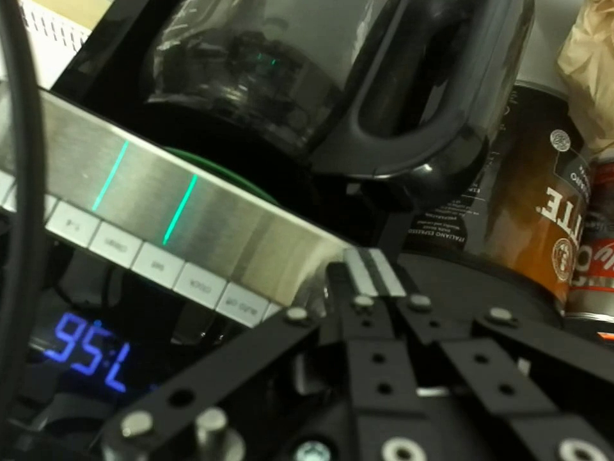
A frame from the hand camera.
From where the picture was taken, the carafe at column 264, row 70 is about 224 mm away.
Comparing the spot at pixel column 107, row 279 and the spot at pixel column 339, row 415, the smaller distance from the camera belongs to the spot at pixel column 339, row 415.
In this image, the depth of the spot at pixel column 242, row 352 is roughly 105 mm.
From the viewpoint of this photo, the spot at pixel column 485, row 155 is 187 mm away.
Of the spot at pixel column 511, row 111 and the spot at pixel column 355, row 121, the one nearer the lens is the spot at pixel column 355, row 121.
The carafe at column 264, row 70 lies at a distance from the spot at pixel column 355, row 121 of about 54 mm.
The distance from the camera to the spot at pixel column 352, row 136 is 201 mm.
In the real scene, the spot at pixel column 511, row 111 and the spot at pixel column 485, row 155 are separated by 205 mm, point to point.
